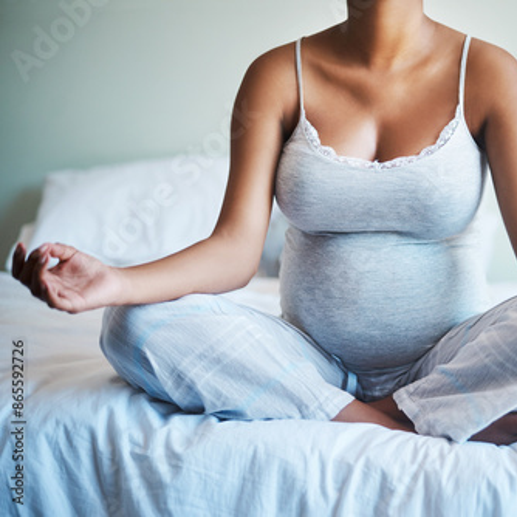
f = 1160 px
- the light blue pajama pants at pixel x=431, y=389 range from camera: 1.54 metres
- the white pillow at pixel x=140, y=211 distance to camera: 2.66 metres
